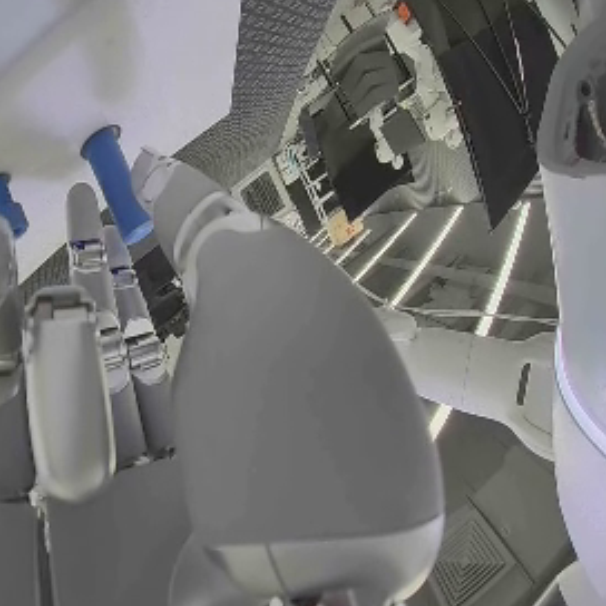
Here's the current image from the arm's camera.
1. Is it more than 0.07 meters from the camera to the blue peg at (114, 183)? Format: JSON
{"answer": true}
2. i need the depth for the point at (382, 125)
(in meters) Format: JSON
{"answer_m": 2.320}
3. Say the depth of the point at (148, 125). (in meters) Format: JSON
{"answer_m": 0.132}
